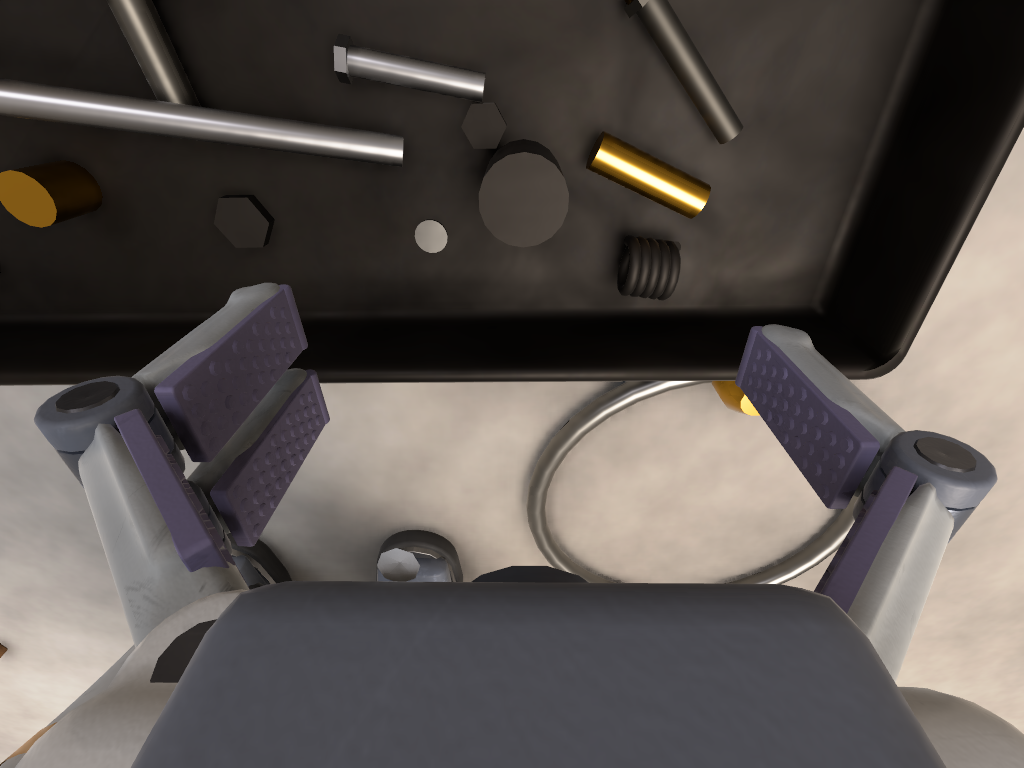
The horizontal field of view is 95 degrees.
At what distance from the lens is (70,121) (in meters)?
0.20

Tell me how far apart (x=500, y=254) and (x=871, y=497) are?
22.0 centimetres

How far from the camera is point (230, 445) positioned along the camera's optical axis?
4.24 inches

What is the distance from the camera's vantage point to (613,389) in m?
0.32

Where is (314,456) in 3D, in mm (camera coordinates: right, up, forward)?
(-154, -57, 367)

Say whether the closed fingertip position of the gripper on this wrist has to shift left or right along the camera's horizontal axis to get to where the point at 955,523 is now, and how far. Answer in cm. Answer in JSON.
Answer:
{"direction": "right", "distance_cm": 7.3}

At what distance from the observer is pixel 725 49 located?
21.2 cm

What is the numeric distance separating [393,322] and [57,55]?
0.19 m

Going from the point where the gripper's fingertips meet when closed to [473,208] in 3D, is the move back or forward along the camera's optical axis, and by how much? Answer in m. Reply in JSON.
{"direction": "forward", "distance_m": 0.120}

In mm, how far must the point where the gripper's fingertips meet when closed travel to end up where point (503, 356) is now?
116

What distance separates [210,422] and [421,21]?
0.675ft

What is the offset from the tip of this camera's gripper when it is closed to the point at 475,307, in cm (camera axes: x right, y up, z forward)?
(-2.6, 3.8, 15.2)

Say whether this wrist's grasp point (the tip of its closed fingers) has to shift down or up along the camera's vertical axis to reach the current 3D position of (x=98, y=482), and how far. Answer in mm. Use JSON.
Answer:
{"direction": "down", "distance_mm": 23}

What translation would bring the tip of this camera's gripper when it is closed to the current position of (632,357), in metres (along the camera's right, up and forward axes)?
(0.059, 0.006, 0.112)

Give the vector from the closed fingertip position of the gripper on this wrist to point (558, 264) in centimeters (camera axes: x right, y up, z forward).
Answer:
(2.3, 6.0, 13.6)

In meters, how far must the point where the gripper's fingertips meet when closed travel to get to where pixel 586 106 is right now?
0.16

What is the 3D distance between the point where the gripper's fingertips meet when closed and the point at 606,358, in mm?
121

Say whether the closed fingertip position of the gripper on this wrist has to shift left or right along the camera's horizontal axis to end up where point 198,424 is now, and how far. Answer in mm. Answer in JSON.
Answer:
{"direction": "left", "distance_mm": 63}

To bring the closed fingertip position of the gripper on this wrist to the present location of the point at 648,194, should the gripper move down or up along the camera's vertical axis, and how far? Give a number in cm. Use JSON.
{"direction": "up", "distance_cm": 8.6}

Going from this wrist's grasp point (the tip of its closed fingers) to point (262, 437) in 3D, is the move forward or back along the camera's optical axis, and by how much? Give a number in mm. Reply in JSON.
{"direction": "back", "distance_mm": 21}
